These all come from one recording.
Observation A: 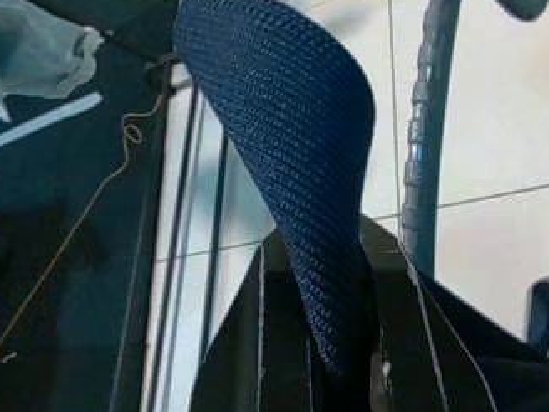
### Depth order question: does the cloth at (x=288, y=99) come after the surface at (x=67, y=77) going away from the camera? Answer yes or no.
no

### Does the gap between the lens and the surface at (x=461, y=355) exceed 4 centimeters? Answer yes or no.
yes

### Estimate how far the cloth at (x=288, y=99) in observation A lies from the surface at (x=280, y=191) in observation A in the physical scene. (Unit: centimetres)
about 1.0 centimeters

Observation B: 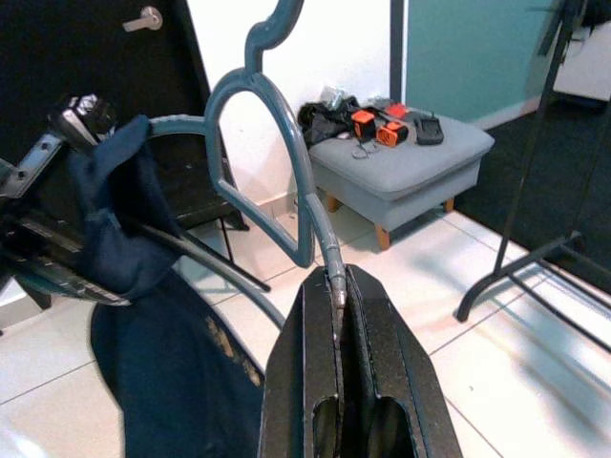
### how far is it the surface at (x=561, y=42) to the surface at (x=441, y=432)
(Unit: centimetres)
about 92.1 centimeters

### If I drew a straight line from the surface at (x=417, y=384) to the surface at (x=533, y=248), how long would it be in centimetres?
about 127.9 centimeters

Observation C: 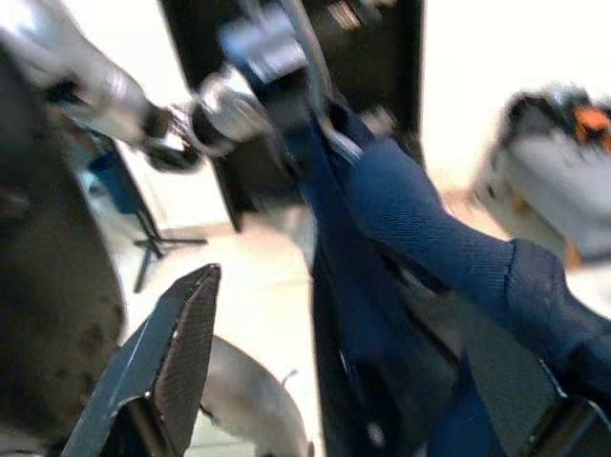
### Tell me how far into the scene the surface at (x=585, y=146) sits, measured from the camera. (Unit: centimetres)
about 103.4 centimeters

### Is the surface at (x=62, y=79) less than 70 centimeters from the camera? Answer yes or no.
yes

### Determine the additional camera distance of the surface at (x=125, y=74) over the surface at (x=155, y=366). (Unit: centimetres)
about 29.3 centimeters

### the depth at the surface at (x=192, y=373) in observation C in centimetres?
about 8.3 centimeters

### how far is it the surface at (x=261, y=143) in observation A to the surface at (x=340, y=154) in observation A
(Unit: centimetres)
about 0.8 centimeters

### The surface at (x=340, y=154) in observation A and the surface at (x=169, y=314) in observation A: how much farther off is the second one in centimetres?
about 124.8 centimeters

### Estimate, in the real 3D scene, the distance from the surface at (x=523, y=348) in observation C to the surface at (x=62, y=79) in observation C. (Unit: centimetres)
about 36.2 centimeters

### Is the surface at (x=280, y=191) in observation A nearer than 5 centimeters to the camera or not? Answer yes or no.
no

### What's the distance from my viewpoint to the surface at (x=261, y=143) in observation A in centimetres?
about 7.2 centimeters

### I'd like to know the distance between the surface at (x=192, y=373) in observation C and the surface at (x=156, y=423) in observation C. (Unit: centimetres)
about 1.5 centimeters

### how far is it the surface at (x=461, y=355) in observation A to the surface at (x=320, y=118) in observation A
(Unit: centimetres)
about 2.8 centimeters

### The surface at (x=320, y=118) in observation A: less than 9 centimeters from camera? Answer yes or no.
yes

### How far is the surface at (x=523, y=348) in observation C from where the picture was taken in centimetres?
about 8.0 centimeters

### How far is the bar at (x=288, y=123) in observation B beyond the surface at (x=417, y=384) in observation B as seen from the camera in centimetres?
about 4.3 centimeters

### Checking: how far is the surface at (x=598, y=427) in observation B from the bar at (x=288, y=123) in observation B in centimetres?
about 101.1 centimeters

